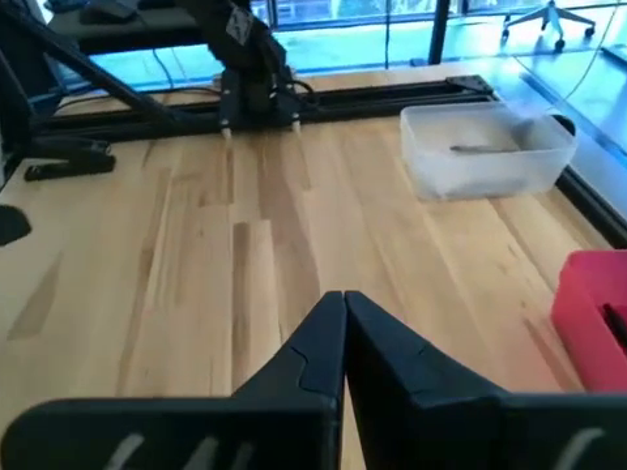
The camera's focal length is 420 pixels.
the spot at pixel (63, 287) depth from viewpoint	0.432 meters
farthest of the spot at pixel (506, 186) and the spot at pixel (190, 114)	the spot at pixel (190, 114)
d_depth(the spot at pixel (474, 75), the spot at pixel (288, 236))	0.262 meters
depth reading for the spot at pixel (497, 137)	0.607 meters
